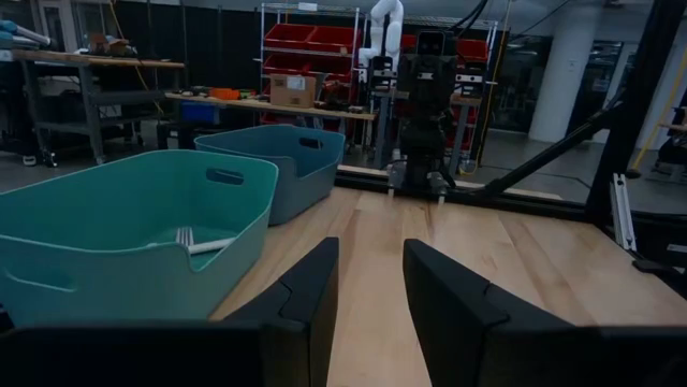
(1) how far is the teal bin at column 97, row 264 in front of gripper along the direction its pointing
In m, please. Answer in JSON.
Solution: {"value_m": 0.107}
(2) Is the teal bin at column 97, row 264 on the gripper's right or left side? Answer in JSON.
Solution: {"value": "left"}
